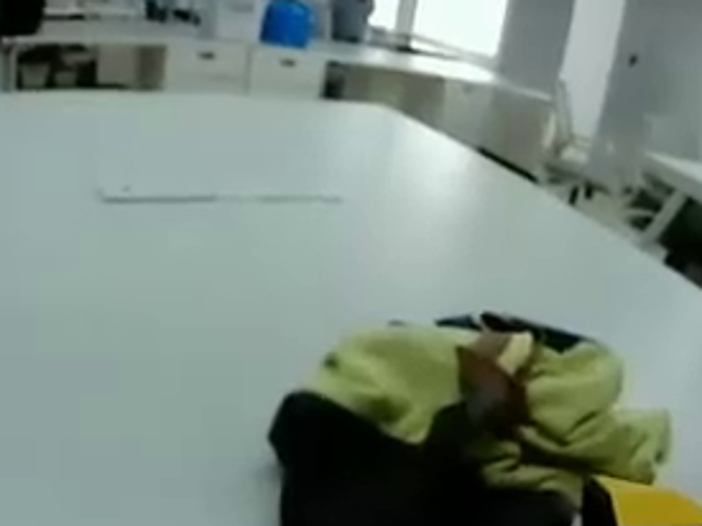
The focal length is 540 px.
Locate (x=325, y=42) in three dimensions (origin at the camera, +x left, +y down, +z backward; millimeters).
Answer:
(142, -1529, -3551)

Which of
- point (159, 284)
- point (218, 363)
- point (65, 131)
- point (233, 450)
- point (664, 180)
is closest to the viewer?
point (233, 450)

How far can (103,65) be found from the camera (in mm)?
4117

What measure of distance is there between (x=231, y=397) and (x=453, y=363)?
0.436 ft

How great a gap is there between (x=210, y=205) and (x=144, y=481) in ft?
1.220

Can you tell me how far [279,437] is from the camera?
0.262 meters

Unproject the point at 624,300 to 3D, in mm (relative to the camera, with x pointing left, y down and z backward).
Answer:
(-320, 42, -573)

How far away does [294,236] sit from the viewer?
21.22 inches

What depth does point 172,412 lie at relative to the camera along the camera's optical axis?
0.942 feet

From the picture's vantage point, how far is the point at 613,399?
0.993 ft

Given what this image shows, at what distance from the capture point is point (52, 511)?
20.5 cm

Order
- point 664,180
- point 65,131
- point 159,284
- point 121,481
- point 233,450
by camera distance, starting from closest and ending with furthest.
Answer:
point 121,481 → point 233,450 → point 159,284 → point 65,131 → point 664,180

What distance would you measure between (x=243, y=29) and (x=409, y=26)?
398.5 cm

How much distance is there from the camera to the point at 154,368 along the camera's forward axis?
0.316 metres

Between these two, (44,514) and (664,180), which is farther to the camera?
(664,180)

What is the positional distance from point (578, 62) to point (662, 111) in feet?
3.551

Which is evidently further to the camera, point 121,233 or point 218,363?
point 121,233

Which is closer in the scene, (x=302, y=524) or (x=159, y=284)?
(x=302, y=524)

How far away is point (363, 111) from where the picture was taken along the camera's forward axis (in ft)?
4.026

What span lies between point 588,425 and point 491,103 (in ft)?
10.762

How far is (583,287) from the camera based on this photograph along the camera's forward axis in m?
0.578

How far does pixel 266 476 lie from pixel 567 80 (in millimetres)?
4525

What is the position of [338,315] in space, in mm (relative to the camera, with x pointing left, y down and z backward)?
(10, 40, -421)
